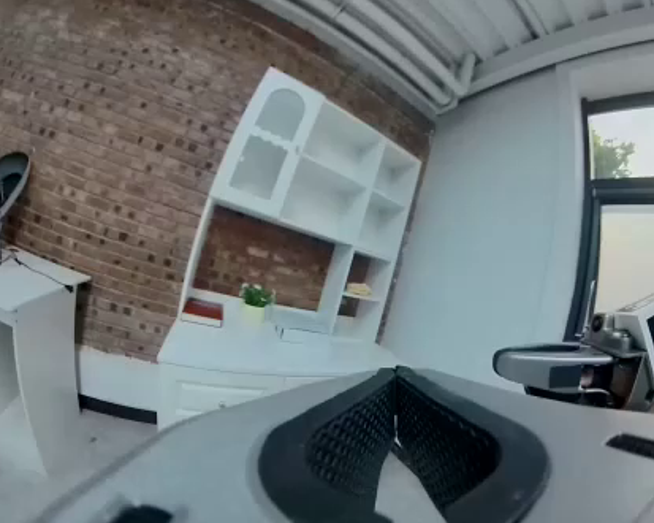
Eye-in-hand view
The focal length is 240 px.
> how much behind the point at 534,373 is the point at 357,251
around 1106 mm
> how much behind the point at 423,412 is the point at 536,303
around 730 mm
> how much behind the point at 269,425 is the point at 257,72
around 1134 mm
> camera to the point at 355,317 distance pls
around 1519 mm
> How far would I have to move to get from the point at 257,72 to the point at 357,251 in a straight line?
around 1210 mm
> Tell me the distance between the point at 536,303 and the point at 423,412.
around 1157 mm
